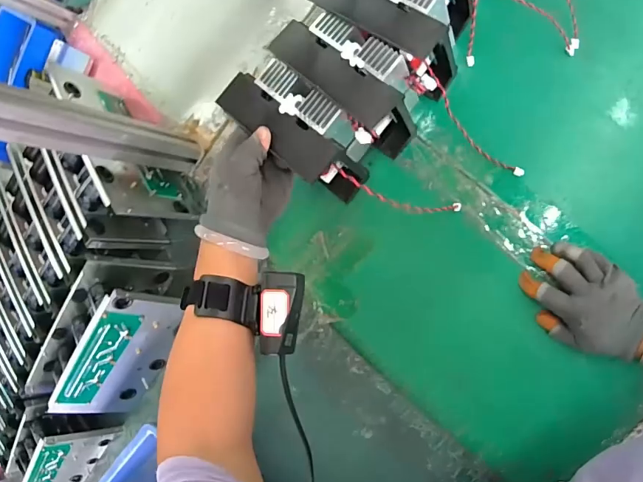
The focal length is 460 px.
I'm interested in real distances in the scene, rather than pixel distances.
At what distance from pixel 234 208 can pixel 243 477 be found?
22.2 cm

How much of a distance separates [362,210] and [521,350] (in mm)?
233

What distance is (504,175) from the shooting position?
0.44m

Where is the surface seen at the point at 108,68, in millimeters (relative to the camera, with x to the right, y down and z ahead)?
(-362, -274, 659)

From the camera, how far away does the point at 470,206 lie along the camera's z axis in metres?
0.45

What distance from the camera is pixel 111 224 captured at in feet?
1.68

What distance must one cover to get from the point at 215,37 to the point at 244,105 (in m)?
0.25

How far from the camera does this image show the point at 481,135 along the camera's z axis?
445 millimetres

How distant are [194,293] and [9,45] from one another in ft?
2.66

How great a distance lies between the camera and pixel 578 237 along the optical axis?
1.363ft

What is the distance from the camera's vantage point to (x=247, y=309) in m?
0.37

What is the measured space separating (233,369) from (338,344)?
7.71 inches

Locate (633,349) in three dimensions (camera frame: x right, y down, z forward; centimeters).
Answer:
(29.5, 11.9, 35.5)

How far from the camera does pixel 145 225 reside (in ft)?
1.94

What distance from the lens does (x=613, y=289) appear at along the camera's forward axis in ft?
1.22

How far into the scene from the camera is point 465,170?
456 millimetres

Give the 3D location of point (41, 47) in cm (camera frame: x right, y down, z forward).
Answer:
(-54.6, -34.1, 68.8)
